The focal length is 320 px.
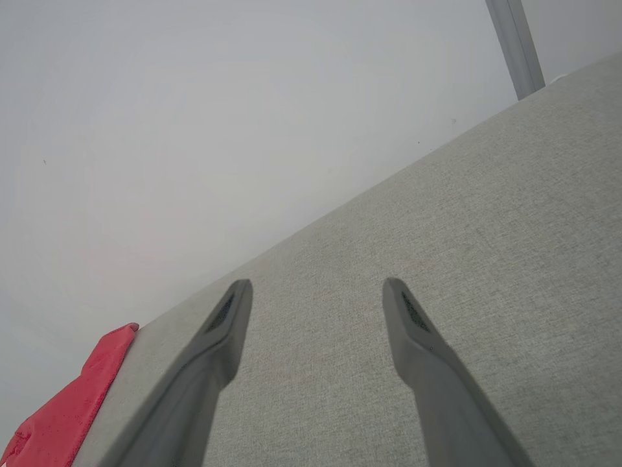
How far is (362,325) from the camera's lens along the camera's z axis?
0.262m

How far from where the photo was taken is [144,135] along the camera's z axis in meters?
0.577

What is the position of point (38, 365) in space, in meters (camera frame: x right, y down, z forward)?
(-0.803, 0.390, 0.923)

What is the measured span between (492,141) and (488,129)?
0.039 meters

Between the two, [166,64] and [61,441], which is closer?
[61,441]

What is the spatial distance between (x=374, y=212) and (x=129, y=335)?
0.531 m

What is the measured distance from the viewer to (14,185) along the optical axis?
0.630m

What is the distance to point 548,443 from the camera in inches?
5.91

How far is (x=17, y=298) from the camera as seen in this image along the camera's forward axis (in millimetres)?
788

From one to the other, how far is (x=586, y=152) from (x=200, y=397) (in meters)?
0.323

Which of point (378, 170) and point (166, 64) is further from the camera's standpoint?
point (378, 170)

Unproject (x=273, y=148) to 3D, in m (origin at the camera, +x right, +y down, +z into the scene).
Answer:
(-0.069, -0.155, 0.591)

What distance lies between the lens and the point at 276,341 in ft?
1.029

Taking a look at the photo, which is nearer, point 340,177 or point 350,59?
point 350,59

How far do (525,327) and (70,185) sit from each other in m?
0.760

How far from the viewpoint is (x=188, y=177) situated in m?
0.620

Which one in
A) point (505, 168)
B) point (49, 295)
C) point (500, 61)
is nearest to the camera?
point (505, 168)

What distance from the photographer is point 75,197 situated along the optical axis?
2.105 feet

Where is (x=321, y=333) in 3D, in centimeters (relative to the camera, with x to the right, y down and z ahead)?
(1.0, 8.8, 28.5)

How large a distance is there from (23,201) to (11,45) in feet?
0.976

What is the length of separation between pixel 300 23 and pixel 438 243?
1.355 feet

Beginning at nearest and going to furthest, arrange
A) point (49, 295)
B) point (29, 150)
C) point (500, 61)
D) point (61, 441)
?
point (61, 441), point (500, 61), point (29, 150), point (49, 295)

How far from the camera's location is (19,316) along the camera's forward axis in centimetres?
82.0
